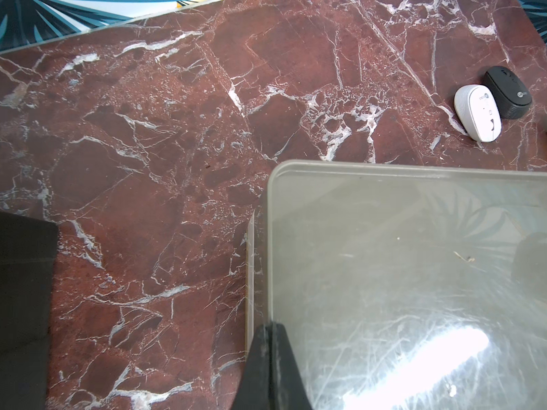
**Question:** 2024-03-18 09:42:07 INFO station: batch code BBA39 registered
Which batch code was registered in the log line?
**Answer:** The registered batch code was BBA39.

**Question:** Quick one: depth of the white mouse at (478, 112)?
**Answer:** approx. 384 mm

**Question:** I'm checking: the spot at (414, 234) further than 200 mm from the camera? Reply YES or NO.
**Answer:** NO

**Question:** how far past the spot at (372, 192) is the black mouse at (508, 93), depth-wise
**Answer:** approx. 264 mm

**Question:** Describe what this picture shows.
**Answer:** A gripper's dark tip reaches in beside a large, shiny, greyish tray or lid on a reddish marbled surface, with a white mouse and a black mouse near the top right.

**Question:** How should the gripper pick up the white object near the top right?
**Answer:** Grip it gently across its narrower sides, taking care not to knock the dark object beside it.

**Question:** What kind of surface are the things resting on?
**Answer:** They are on a reddish-brown, marble-patterned surface with white veins.

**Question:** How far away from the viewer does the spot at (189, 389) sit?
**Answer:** approx. 270 mm

